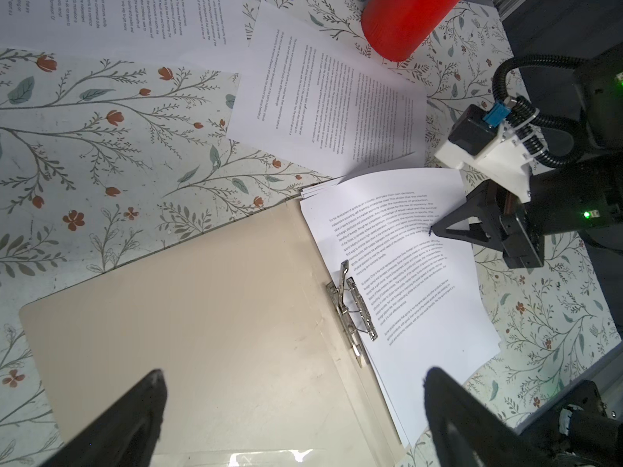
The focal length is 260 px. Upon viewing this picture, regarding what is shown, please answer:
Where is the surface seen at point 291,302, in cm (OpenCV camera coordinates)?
(-2.3, 7.3, 29.3)

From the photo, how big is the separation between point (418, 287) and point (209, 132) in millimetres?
326

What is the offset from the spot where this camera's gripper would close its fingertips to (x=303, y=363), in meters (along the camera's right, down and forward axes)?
(-0.002, 0.081, 0.191)

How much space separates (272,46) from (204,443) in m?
0.43

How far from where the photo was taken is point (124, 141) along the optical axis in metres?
0.26

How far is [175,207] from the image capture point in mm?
263

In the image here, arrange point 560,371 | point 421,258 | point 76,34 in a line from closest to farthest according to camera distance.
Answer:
1. point 76,34
2. point 421,258
3. point 560,371

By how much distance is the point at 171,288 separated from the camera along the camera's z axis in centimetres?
24.7

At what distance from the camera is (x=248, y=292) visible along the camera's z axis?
27.6 cm

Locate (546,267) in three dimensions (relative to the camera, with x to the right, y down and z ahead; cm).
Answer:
(41.8, 5.7, 49.8)

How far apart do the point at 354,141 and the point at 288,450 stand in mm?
355

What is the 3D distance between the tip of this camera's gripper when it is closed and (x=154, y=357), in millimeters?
202

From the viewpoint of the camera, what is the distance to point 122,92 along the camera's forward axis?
263mm

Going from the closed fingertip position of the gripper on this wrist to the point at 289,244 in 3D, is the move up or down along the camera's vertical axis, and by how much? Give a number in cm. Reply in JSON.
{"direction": "up", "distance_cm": 3.9}

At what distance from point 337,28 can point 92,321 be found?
0.47 meters

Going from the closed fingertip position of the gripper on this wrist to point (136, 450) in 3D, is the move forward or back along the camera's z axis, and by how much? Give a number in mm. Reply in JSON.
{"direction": "back", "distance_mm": 18}

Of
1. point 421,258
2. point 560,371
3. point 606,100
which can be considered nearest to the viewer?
point 606,100

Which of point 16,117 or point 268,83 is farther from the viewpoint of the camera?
point 268,83

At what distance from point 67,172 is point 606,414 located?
817 mm

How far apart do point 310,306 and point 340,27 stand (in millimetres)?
394

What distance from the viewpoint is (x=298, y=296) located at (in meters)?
0.30

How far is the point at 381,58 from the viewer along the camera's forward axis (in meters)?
0.43

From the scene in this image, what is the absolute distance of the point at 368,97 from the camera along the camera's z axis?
405 mm

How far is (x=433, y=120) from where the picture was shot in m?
0.46

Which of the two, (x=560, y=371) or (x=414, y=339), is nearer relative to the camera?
(x=414, y=339)

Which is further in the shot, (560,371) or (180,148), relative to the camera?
(560,371)

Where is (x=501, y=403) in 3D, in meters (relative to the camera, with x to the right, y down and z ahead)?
(0.269, 0.226, 0.391)
